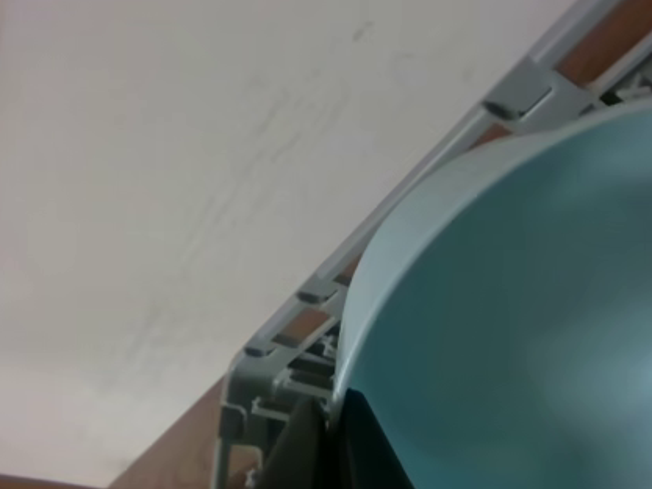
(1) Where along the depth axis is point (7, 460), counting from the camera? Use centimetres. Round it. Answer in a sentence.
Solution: Point (7, 460) has a depth from the camera of 111 centimetres.
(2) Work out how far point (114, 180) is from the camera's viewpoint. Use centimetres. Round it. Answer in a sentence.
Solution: Seen from the camera, point (114, 180) lies at a depth of 47 centimetres.
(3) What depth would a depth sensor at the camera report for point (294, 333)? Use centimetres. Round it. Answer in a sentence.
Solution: The camera is separated from point (294, 333) by 41 centimetres.
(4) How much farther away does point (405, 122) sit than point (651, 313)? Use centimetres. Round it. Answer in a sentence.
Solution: Seen from the camera, point (405, 122) lies further off than point (651, 313) by about 28 centimetres.
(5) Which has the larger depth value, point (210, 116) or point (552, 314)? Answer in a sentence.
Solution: Of point (210, 116) and point (552, 314), the one sitting further away is point (210, 116).
